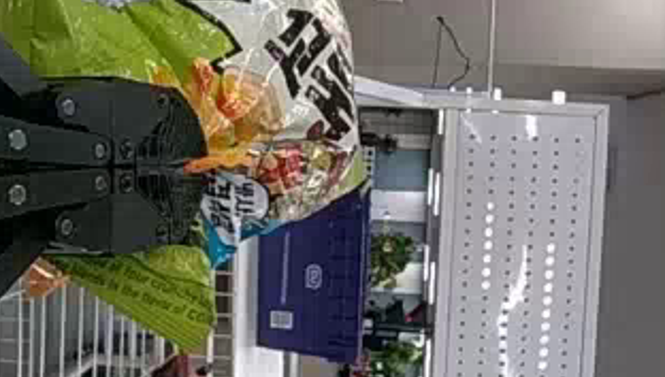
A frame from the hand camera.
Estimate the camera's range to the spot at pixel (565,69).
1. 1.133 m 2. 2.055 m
2
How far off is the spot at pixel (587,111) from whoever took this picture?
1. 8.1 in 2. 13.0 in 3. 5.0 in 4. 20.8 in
4
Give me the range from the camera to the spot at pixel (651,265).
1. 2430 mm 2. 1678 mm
1
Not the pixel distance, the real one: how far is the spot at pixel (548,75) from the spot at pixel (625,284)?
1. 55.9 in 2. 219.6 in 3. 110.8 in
1
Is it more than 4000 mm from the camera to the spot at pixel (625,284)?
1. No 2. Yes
1
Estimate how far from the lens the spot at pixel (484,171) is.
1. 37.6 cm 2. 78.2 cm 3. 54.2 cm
3
